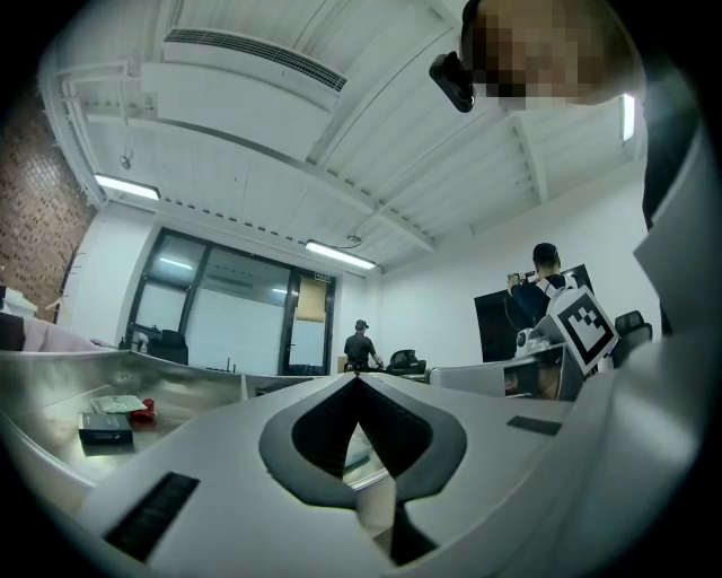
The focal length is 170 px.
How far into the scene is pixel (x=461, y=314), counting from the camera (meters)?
2.37 m.
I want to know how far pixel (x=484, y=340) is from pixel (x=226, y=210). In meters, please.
4.20 m.
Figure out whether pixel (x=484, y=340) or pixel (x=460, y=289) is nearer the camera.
Pixel (x=484, y=340).
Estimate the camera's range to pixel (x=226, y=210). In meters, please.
2.04 m.
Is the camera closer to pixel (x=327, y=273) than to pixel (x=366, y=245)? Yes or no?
No.
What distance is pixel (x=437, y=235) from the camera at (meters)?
2.86 m.
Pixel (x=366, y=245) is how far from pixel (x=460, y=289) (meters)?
1.80 m.
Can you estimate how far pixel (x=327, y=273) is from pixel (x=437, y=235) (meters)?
2.32 m.
